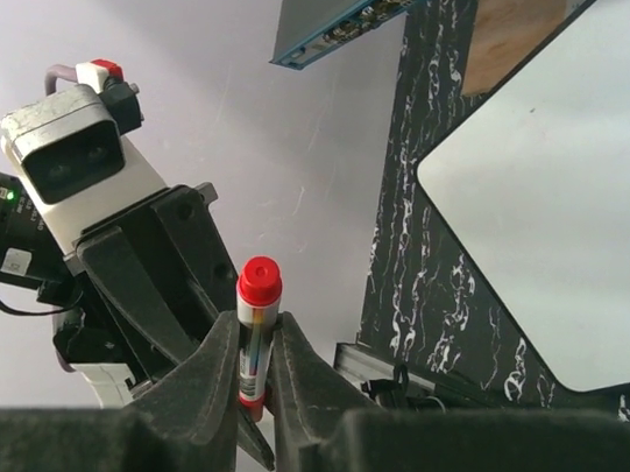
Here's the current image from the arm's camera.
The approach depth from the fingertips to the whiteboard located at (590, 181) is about 23.1 cm.
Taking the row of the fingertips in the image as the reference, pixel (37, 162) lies above it.
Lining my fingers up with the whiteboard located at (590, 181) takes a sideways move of 28.6 cm right.
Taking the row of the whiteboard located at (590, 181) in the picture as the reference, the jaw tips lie below it.
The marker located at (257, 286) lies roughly 3.3 cm from the fingertips.
